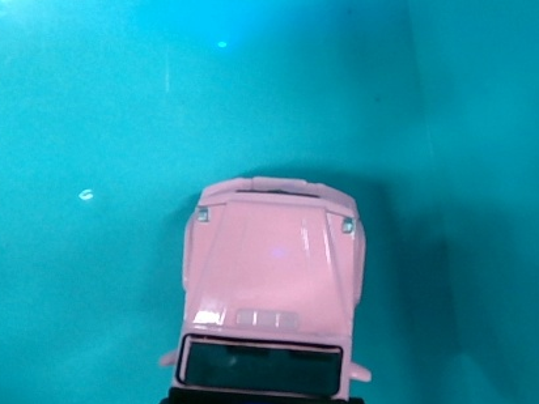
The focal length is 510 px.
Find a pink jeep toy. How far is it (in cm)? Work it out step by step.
Pixel: (272, 246)
Endpoints: (183, 280), (359, 292)
Size in the image = √((359 − 183)² + (292 − 280)²) = 176 px
Actual size ≈ 4.7 cm
Distance from the camera = focal length × actual size ÷ size in the image = 510 × 4.7 ÷ 176 = 13.6 cm
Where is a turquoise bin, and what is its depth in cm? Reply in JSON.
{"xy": [501, 86], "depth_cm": 11.7}
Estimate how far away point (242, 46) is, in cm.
14.4
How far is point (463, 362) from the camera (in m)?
0.20
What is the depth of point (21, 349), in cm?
17.7
